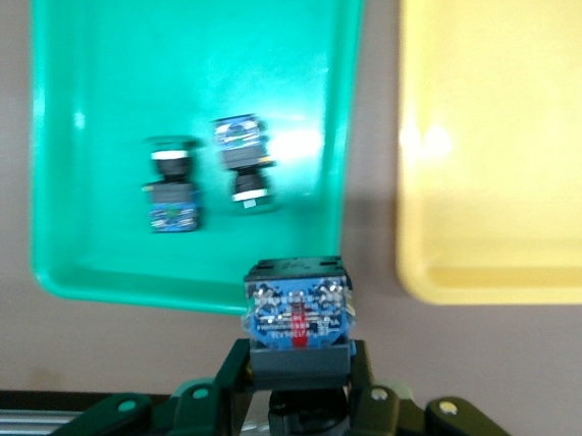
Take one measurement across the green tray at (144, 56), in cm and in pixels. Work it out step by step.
True span ≈ 25.1 cm
Edge pixels: (33, 144), (347, 144)
Span in pixels = 347 − 33 = 314 px
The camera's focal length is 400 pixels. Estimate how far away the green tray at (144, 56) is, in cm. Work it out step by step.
Depth = focal length × true span / span in pixels = 400 × 25.1 / 314 = 32.0 cm
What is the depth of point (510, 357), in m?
0.361
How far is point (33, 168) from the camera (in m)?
0.316
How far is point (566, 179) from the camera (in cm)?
33.9
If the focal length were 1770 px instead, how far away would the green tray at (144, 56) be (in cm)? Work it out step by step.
Depth = focal length × true span / span in pixels = 1770 × 25.1 / 314 = 141.5 cm
